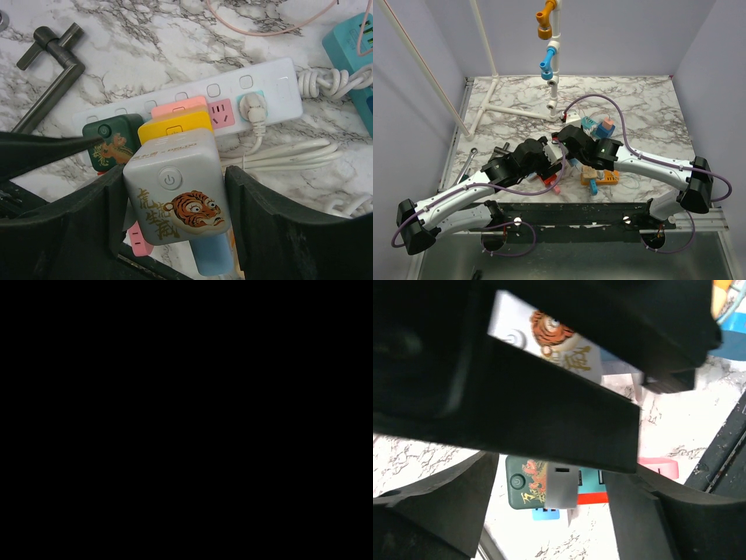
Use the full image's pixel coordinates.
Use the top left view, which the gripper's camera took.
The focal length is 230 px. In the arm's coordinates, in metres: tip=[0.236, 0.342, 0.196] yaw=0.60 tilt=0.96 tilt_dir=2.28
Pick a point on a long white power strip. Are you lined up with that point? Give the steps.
Long white power strip: at (274, 82)
Spot straight below the gripper: (178, 171)
Offset right in the image ≈ 0.093 m
Offset up in the image ≈ 0.102 m
Image right, in the arm's axes = (cos(yaw), sin(yaw)) = (cos(0.60), sin(0.60)) = (0.825, 0.565)
Image up, in the arm's axes = (-sin(yaw), cos(yaw)) = (-0.565, 0.825)
Move = offset right · image right + offset up · image up = 0.093 · (0.825, 0.565) + 0.102 · (-0.565, 0.825) = (0.019, 0.137) m
New position = tip + move = (0.236, 0.342) + (0.019, 0.137) = (0.255, 0.479) m
Distance to move = √(0.019² + 0.137²) = 0.138 m
Lined up (within 0.02 m)? 0.138 ≥ 0.02, so no
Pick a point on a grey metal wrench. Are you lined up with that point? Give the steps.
Grey metal wrench: at (61, 85)
Spot straight below the gripper: (178, 171)
Offset right in the image ≈ -0.209 m
Offset up in the image ≈ 0.121 m
Image right, in the arm's axes = (cos(yaw), sin(yaw)) = (cos(0.60), sin(0.60)) = (0.825, 0.565)
Image up, in the arm's axes = (-sin(yaw), cos(yaw)) = (-0.565, 0.825)
Move = offset right · image right + offset up · image up = -0.209 · (0.825, 0.565) + 0.121 · (-0.565, 0.825) = (-0.241, -0.018) m
New position = tip + move = (0.236, 0.342) + (-0.241, -0.018) = (-0.005, 0.324) m
Distance to move = √((-0.241)² + (-0.018)²) = 0.242 m
Lined up (within 0.02 m)? 0.242 ≥ 0.02, so no
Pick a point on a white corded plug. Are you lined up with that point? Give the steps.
White corded plug: at (255, 106)
Spot straight below the gripper: (178, 171)
Offset right in the image ≈ 0.066 m
Offset up in the image ≈ 0.069 m
Image right, in the arm's axes = (cos(yaw), sin(yaw)) = (cos(0.60), sin(0.60)) = (0.825, 0.565)
Image up, in the arm's axes = (-sin(yaw), cos(yaw)) = (-0.565, 0.825)
Move = offset right · image right + offset up · image up = 0.066 · (0.825, 0.565) + 0.069 · (-0.565, 0.825) = (0.015, 0.094) m
New position = tip + move = (0.236, 0.342) + (0.015, 0.094) = (0.251, 0.436) m
Distance to move = √(0.015² + 0.094²) = 0.095 m
Lined up (within 0.02 m)? 0.095 ≥ 0.02, so no
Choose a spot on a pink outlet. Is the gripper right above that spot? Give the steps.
Pink outlet: at (222, 113)
Spot straight below the gripper: (178, 171)
Offset right in the image ≈ 0.029 m
Offset up in the image ≈ 0.067 m
Image right, in the arm's axes = (cos(yaw), sin(yaw)) = (cos(0.60), sin(0.60)) = (0.825, 0.565)
Image up, in the arm's axes = (-sin(yaw), cos(yaw)) = (-0.565, 0.825)
Move = offset right · image right + offset up · image up = 0.029 · (0.825, 0.565) + 0.067 · (-0.565, 0.825) = (-0.014, 0.072) m
New position = tip + move = (0.236, 0.342) + (-0.014, 0.072) = (0.222, 0.414) m
Distance to move = √((-0.014)² + 0.072²) = 0.073 m
Lined up (within 0.02 m)? 0.073 ≥ 0.02, so no
